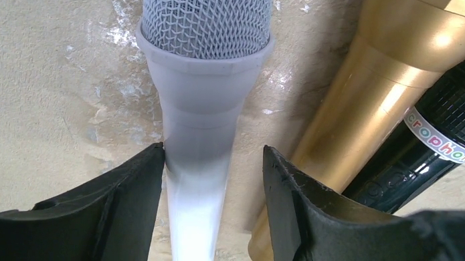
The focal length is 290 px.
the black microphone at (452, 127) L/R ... right
